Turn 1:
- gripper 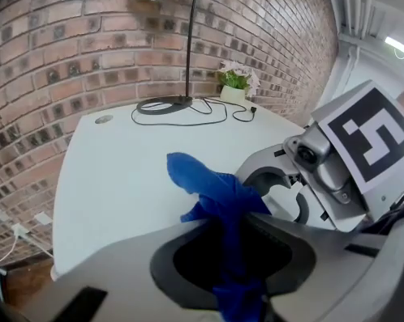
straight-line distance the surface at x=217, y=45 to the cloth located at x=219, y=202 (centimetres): 63
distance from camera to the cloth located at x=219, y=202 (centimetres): 10
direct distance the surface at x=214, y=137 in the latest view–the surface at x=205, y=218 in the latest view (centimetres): 23
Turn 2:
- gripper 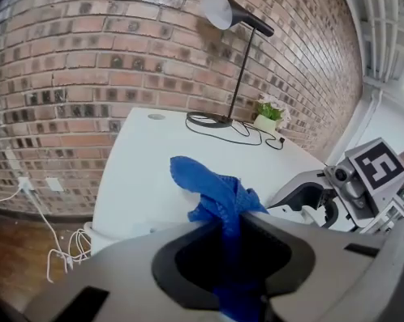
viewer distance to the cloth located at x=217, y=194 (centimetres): 10
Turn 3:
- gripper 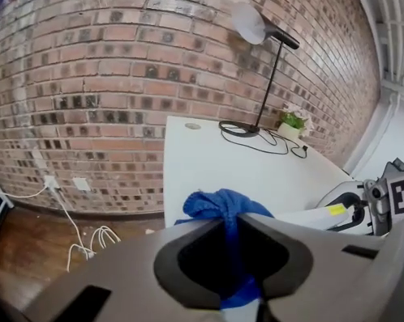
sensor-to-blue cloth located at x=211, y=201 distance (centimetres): 11
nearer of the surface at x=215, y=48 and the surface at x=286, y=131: surface at x=215, y=48
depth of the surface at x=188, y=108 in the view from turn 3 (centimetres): 48
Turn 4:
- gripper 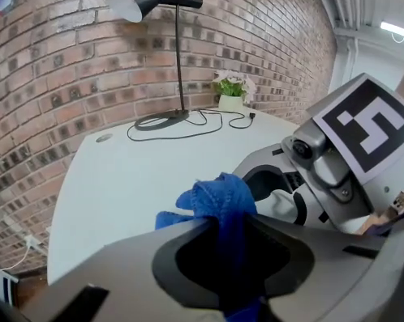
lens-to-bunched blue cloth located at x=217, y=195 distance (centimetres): 10
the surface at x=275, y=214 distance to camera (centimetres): 14
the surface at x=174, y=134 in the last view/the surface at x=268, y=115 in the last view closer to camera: surface at x=174, y=134 in the last view
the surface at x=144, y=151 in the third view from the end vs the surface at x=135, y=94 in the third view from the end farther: surface at x=135, y=94 in the third view from the end
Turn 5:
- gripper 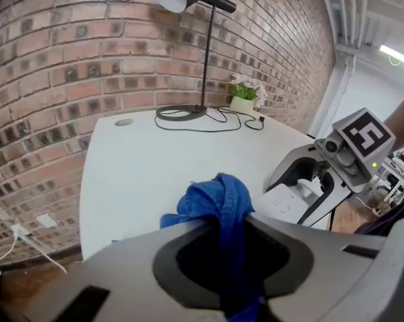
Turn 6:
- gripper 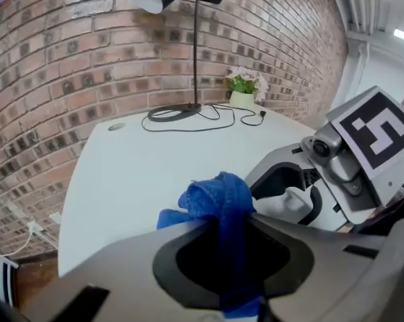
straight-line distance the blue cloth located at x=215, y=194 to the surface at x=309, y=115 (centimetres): 199
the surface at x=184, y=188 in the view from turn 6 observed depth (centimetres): 19
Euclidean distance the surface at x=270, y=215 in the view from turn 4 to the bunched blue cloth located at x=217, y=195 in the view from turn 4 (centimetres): 10
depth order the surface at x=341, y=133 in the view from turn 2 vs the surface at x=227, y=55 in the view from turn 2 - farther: surface at x=341, y=133 in the view from turn 2
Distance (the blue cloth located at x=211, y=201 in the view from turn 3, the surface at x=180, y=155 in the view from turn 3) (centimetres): 18
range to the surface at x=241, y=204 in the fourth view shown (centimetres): 10
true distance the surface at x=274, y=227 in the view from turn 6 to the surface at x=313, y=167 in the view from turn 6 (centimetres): 8
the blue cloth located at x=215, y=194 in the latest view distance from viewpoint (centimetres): 10
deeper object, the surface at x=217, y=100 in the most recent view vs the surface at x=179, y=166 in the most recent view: surface at x=217, y=100 in the most recent view
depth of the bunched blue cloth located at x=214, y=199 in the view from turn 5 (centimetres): 10
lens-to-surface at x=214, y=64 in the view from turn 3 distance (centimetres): 38
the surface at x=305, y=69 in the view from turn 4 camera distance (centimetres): 83
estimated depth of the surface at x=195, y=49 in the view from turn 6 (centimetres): 33
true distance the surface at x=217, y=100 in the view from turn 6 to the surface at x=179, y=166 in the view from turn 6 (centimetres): 48
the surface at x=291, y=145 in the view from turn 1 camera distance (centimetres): 10
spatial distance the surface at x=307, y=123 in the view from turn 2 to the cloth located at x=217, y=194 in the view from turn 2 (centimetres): 132
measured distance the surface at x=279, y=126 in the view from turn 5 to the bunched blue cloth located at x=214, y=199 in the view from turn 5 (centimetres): 58
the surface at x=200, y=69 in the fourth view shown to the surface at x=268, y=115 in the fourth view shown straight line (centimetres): 40
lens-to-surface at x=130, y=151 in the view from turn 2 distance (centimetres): 23
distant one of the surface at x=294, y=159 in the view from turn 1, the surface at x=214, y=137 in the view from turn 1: surface at x=214, y=137 in the view from turn 1
